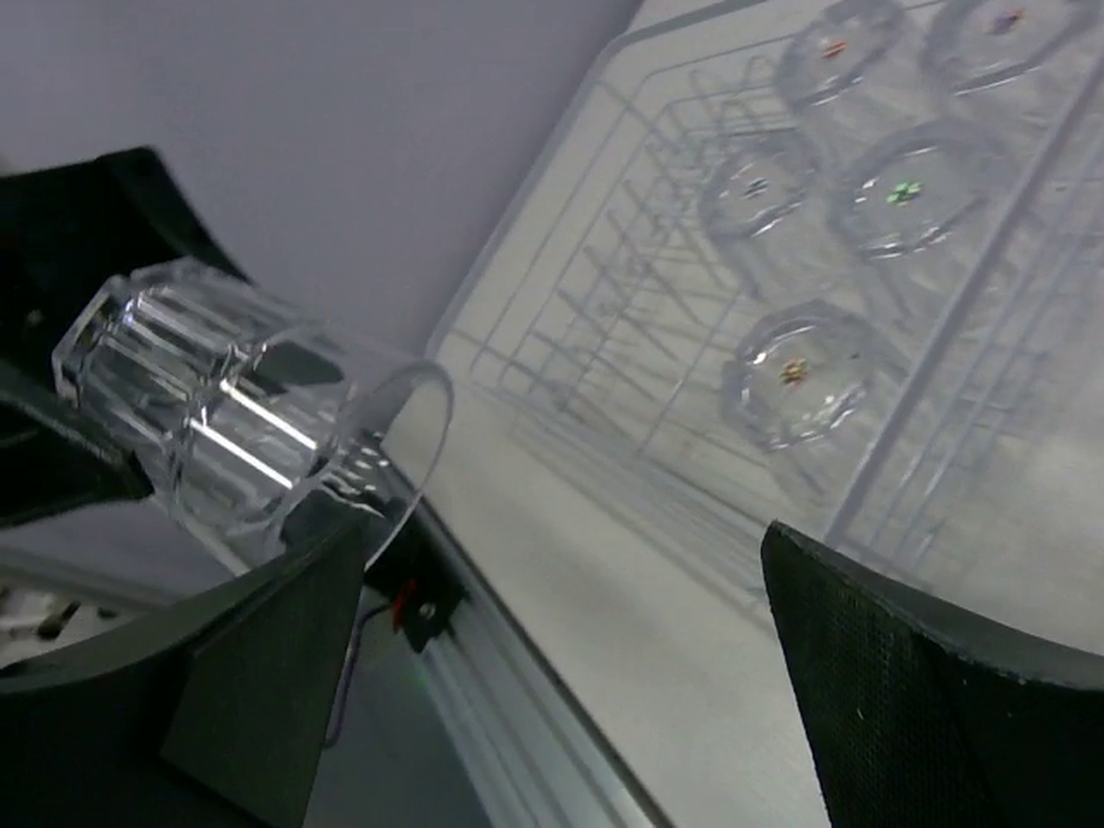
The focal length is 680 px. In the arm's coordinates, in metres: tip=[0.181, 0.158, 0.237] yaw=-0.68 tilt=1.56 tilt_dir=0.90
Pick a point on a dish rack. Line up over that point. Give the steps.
Dish rack: pixel (627, 337)
Where the gripper would land: (969, 710)
Offset right in the picture ~ -0.154 m
Offset up in the picture ~ 0.324 m
Picture right, in the arm's axes = (cos(yaw), sin(yaw)) = (cos(-0.68), sin(-0.68)) = (0.778, -0.629)
Picture up, in the arm's axes = (-sin(yaw), cos(yaw)) = (0.629, 0.778)
Move = offset right * picture right + offset up * picture up = -0.154 * (0.778, -0.629) + 0.324 * (0.629, 0.778) = (0.084, 0.349) m
New position = tip + move = (0.181, 0.158) + (0.084, 0.349) = (0.265, 0.507) m
Distance to move = sqrt(0.084**2 + 0.349**2) = 0.359 m
Lined up to begin with (within 0.02 m)? 0.359 >= 0.02, so no
